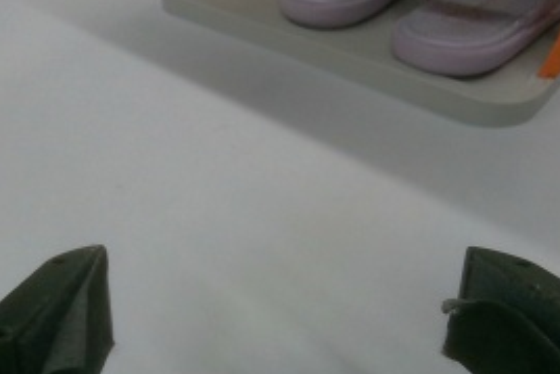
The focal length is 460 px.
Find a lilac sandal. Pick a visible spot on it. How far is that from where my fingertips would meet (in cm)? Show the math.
Where the fingertips would meet: at (275, 264), depth ≈ 11.2 cm
Lilac sandal: at (475, 24), depth ≈ 20.4 cm
Ahead = object depth - fingertip depth = 20.4 - 11.2 = 9.2 cm
Right of the fingertips ≈ 9.8 cm
Down from the fingertips ≈ -10.4 cm
Total distance = sqrt(ahead^2 + right^2 + down^2) = sqrt(9.2^2 + 9.8^2 + (-10.4)^2) = 17.0 cm
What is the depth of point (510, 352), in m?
0.078
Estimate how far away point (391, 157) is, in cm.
18.9
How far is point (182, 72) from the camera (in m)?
0.246
